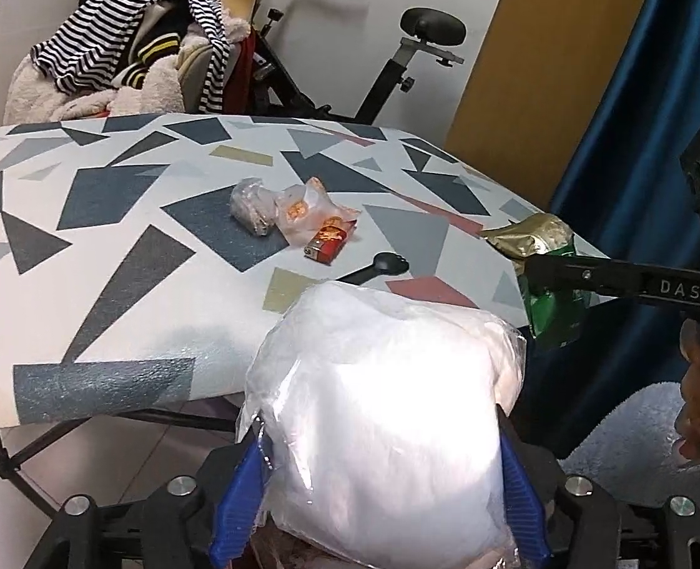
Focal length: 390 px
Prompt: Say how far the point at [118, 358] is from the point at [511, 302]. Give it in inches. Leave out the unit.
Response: 12.7

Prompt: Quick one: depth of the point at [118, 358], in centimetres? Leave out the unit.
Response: 19.0

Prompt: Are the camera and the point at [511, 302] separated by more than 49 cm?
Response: no

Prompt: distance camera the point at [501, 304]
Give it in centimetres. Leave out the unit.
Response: 33.1

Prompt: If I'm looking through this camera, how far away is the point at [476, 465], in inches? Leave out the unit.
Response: 3.6

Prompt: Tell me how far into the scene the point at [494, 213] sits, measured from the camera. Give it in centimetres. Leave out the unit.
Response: 52.3

